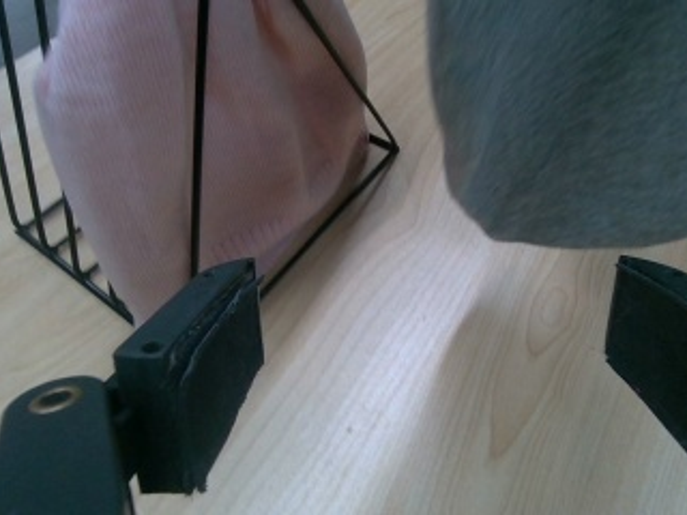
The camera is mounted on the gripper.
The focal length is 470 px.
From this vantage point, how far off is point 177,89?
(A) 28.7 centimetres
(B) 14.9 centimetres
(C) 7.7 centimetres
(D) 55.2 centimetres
B
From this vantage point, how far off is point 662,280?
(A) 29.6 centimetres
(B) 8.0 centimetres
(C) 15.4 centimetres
B
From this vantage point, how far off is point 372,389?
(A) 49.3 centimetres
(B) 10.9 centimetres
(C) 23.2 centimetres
C
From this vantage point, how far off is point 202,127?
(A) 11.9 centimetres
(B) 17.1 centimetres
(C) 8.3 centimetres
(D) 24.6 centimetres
B
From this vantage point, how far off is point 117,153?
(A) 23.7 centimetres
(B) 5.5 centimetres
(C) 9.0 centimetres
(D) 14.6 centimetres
D
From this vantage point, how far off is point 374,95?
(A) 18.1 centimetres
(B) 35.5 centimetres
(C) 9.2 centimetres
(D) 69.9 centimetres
B
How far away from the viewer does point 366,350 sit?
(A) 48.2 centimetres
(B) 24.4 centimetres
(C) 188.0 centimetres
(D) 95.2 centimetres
B
